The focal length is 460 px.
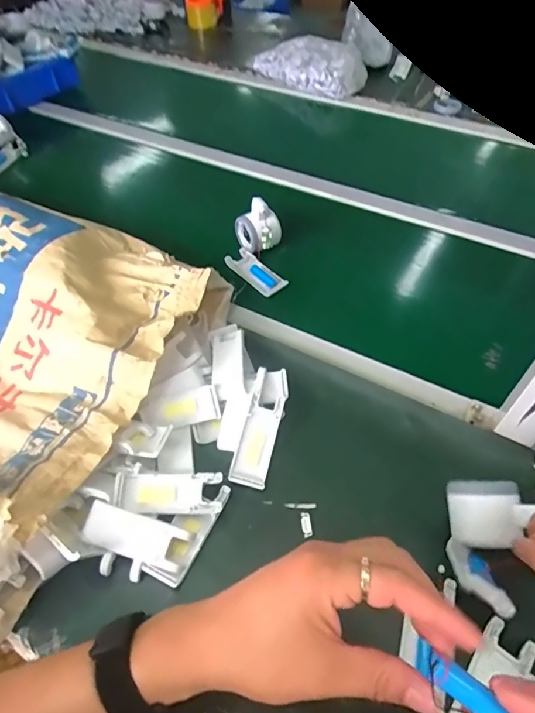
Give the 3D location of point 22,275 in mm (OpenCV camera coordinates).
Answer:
(-305, -101, 574)

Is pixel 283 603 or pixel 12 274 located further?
pixel 12 274

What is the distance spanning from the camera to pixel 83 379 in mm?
525

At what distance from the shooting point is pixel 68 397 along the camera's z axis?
1.718 ft

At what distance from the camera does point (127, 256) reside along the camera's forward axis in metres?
0.619

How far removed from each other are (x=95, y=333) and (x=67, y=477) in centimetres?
16.0

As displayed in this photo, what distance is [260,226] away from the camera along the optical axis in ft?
2.256

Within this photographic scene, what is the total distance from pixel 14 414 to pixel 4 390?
0.052 meters

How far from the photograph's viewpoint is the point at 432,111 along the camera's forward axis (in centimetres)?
106.8

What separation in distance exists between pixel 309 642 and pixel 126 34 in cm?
174.5

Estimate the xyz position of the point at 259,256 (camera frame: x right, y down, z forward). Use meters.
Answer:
(-0.013, -0.156, 0.717)

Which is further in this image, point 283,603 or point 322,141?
point 322,141

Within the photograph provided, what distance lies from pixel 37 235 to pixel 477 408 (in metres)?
0.595

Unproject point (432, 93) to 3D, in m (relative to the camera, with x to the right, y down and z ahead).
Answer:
(0.398, -0.633, 1.109)

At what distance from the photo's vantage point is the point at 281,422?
0.518 m

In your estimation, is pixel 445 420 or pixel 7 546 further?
pixel 445 420

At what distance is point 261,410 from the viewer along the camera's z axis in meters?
0.521

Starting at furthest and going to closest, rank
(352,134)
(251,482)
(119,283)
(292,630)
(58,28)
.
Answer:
(58,28) → (352,134) → (119,283) → (251,482) → (292,630)

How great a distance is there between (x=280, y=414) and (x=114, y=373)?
0.191m

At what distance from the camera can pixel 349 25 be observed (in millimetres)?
1227

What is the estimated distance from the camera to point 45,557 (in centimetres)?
42.6

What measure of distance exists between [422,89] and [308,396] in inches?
38.35

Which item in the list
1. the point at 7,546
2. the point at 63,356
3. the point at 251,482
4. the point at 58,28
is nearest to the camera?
the point at 7,546
